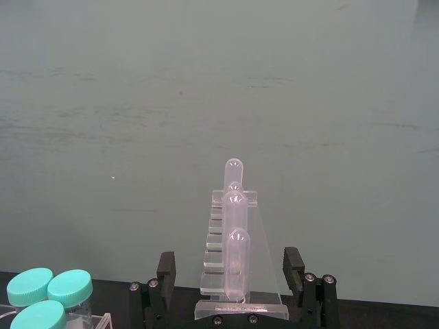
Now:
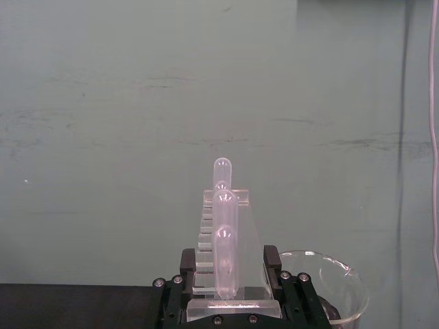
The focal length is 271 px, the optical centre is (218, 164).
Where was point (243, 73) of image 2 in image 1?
[347, 76]
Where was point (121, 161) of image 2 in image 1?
[210, 160]
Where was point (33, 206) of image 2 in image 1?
[116, 202]
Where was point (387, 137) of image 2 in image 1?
out of view
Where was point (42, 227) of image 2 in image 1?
[122, 222]
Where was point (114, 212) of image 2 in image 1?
[195, 211]
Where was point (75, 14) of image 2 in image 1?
[183, 13]
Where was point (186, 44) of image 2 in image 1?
[292, 45]
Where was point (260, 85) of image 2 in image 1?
[363, 89]
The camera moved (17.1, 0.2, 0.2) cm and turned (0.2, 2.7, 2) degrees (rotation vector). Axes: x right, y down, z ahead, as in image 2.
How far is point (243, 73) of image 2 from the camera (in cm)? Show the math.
Match in image 1: (347, 76)
Lens distortion: small
Without the rotation = (347, 76) rotated by (-0.2, -2.7, -2) degrees = (329, 75)
Parallax in x = 329 - 243 = 86 px
Pixels from centre = 329 - 218 = 111 px
Depth = (focal length × move right - pixels from centre × move ahead) / parallax = (271 × 17.1 - 111 × 0.2) / 86 = (4634.1 - 22.2) / 86 = 4611.9 / 86 = 53.6 cm
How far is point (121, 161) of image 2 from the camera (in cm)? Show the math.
Match in image 1: (210, 160)
Lens distortion: small
Without the rotation = (210, 160) rotated by (-0.2, -2.7, -2) degrees = (197, 161)
Parallax in x = 197 - 121 = 76 px
Pixels from centre = 197 - 218 = -21 px
Depth = (focal length × move right - pixels from centre × move ahead) / parallax = (271 × 17.1 - (-21) × 0.2) / 76 = (4634.1 - (-4.2)) / 76 = 4638.3 / 76 = 61.0 cm
